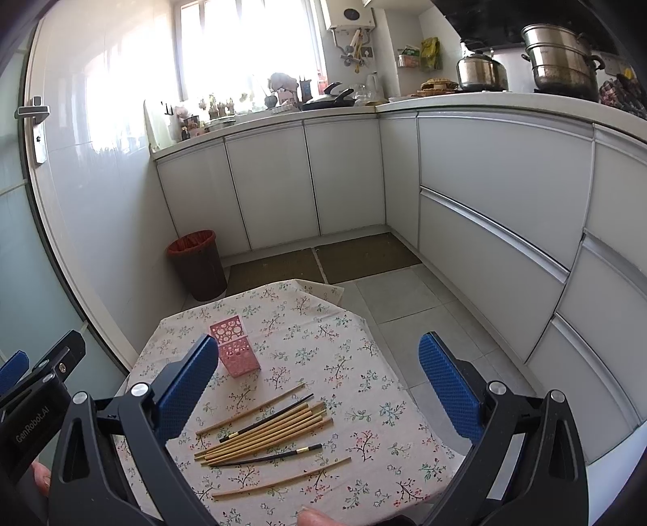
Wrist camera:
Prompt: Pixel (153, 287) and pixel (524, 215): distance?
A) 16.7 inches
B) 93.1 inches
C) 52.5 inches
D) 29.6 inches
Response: C

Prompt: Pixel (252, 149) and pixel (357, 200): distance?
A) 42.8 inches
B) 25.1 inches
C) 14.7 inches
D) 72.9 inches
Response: B

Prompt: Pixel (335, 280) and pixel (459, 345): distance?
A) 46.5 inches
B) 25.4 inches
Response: B

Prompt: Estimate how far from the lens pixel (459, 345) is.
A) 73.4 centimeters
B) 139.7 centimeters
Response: A

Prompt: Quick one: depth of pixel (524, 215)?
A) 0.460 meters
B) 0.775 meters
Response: A

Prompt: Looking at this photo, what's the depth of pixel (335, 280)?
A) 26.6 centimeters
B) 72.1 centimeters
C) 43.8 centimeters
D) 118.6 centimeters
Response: D

